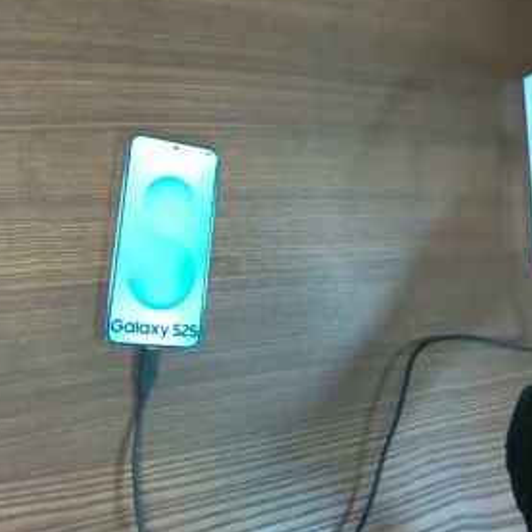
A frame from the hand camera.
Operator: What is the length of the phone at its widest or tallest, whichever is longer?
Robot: 14.5 cm.
